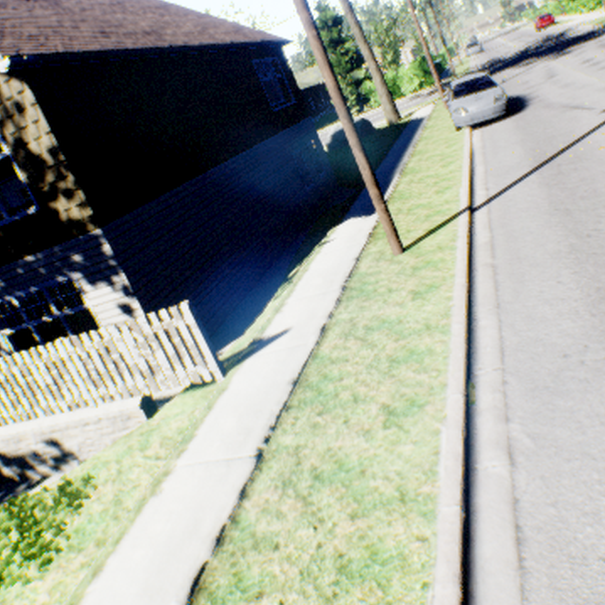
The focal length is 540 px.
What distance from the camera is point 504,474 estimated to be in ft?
14.7

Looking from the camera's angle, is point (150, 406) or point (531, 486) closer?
point (531, 486)

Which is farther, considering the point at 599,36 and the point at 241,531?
the point at 599,36

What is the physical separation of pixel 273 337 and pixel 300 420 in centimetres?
255

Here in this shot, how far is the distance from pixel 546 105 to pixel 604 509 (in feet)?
54.1

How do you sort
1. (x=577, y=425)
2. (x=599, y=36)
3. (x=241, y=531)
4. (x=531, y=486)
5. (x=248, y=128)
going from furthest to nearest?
(x=599, y=36)
(x=248, y=128)
(x=241, y=531)
(x=577, y=425)
(x=531, y=486)

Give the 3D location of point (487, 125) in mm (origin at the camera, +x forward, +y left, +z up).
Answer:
(18010, -6481, 6224)

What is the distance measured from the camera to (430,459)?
479 centimetres

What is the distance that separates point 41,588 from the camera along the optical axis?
5.67 metres

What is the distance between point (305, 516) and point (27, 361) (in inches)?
250

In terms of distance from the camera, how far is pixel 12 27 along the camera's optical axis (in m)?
10.8

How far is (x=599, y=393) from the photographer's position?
4793 millimetres

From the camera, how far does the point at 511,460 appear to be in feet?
15.0

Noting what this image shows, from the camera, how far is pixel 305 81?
207ft

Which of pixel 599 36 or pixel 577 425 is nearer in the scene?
pixel 577 425

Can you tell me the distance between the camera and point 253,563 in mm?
4627

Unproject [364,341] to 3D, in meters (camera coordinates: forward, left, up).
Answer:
(7.18, -0.81, -0.45)

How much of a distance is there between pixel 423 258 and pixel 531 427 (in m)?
4.50

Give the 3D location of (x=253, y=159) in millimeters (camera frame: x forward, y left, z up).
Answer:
(17271, 1610, 4791)

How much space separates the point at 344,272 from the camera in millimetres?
9959

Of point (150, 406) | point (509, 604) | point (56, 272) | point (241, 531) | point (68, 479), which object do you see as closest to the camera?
point (509, 604)

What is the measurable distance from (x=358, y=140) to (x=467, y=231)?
2468 mm

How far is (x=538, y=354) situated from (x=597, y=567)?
7.83ft
